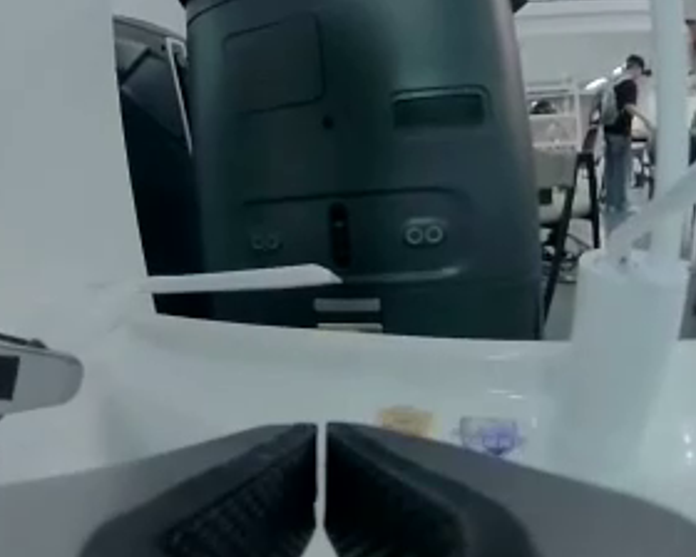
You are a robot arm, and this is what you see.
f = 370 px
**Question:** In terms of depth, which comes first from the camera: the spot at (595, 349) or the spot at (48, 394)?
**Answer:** the spot at (48, 394)

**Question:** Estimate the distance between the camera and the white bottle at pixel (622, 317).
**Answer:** 15.5 centimeters

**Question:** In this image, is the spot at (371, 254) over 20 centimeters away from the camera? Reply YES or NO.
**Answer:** YES

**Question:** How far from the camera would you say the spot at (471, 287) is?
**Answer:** 49.8 centimeters

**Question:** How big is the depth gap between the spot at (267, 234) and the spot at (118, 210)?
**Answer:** 15.7 centimeters

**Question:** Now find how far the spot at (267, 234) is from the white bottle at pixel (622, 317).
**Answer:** 46.3 centimeters

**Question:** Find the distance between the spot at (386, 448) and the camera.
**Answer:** 7.4 centimeters

